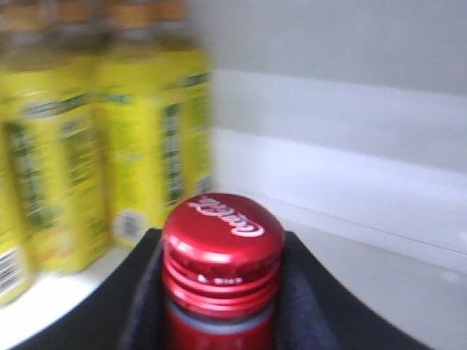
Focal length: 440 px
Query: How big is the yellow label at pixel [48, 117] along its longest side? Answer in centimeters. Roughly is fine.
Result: It's about 16 cm long.
